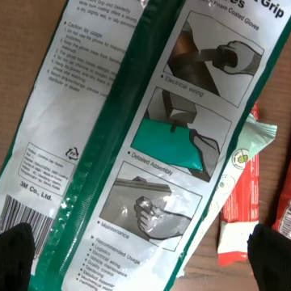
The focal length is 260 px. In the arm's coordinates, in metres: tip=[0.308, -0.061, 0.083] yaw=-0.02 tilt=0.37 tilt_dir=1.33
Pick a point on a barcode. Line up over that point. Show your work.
Barcode: pixel (21, 214)
Going straight down, the gripper lands at: (129, 195)
Gap right in the picture ≈ -0.067 m
Gap up in the picture ≈ -0.015 m
Picture right, in the arm's axes = (cos(yaw), sin(yaw)) = (cos(-0.02), sin(-0.02)) = (1.000, -0.020)
Picture up, in the arm's axes = (-sin(yaw), cos(yaw)) = (0.020, 1.000)
Move = gap right × picture right + gap up × picture up = -0.067 × (1.000, -0.020) + (-0.015) × (0.020, 1.000) = (-0.067, -0.014) m
Target = tip + move = (0.308, -0.061) + (-0.067, -0.014) = (0.241, -0.075) m
Distance to move = √((-0.067)² + (-0.014)²) = 0.068 m
Already lined up (within 0.02 m)? 0.068 ≥ 0.02, so no
